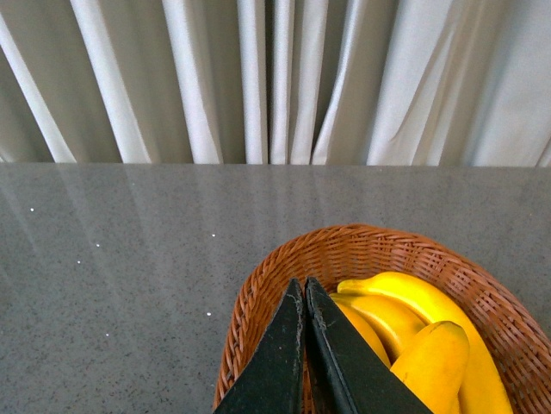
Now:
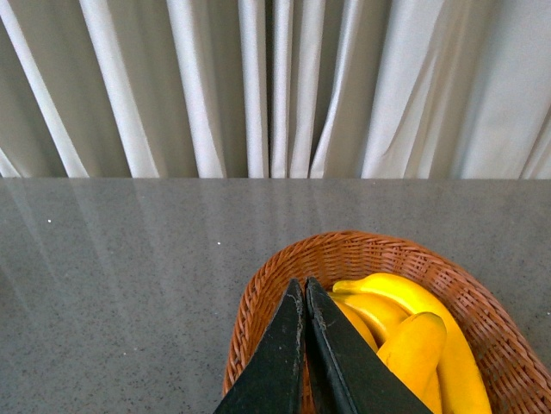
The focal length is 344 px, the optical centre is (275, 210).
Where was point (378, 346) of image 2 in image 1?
[390, 359]
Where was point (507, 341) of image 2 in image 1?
[536, 354]
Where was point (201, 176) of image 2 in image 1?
[196, 161]
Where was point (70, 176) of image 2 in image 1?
[56, 161]
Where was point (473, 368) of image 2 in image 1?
[498, 385]
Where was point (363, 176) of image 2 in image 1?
[369, 162]
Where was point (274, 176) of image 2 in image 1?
[273, 162]
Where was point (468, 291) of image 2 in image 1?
[490, 295]
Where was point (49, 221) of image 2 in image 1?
[32, 210]
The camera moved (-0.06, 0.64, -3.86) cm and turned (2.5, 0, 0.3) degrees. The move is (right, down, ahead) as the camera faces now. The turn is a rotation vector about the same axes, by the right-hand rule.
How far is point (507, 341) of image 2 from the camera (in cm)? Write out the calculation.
In image 1: (536, 354)
Lens distortion: small
Corrected for the turn = (536, 354) rotated by (-2.5, 0, -0.3) degrees = (542, 371)
Shift in x = 542 - 507 = 35 px
Pixels from centre = 542 - 275 = 267 px
Depth = (focal length * move right - pixels from centre * move ahead) / shift = (344 * (-0.06) - 267 * (-3.86)) / 35 = (-20.64 - (-1030.62)) / 35 = 1009.98 / 35 = 28.9 cm
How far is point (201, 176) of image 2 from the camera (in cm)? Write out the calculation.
In image 1: (196, 161)
Lens distortion: small
Corrected for the turn = (196, 161) rotated by (-2.5, 0, -0.3) degrees = (196, 177)
Shift in x = 196 - 201 = -5 px, too small to triangulate
Estimated depth: about 67.5 cm
